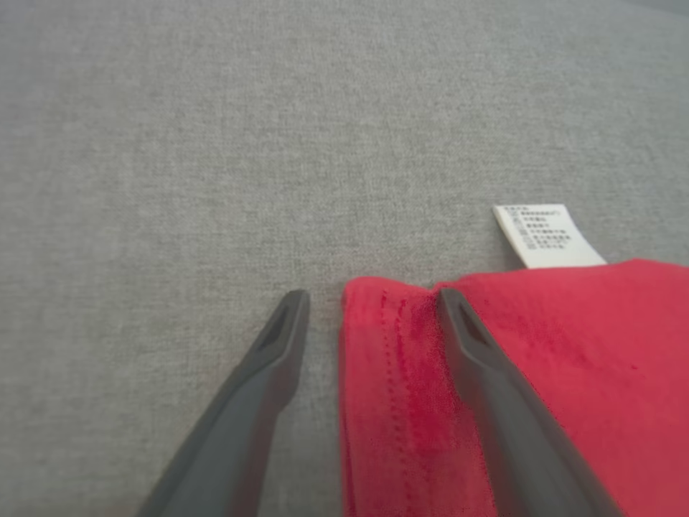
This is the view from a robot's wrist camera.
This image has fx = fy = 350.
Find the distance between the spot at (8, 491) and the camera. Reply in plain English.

Depth: 3.1 inches.

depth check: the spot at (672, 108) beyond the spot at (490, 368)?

yes

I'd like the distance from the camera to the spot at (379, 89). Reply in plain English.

5.7 inches, roughly.

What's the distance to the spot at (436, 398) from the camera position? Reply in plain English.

3.5 inches or so.

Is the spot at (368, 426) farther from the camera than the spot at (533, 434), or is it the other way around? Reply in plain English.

Probably the spot at (368, 426).

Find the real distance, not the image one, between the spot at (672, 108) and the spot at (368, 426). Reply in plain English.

My estimate is 8.3 inches.

